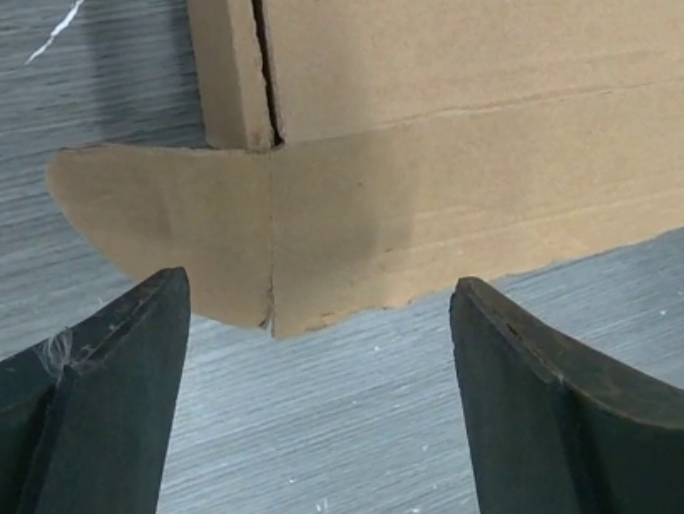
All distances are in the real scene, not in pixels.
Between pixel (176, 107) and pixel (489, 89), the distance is 9 cm.
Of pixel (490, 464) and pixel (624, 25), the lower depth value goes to pixel (490, 464).
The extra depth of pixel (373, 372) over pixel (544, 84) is 8 cm.
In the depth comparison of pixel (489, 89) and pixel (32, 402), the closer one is pixel (32, 402).
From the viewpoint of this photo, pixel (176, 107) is 19 cm away.
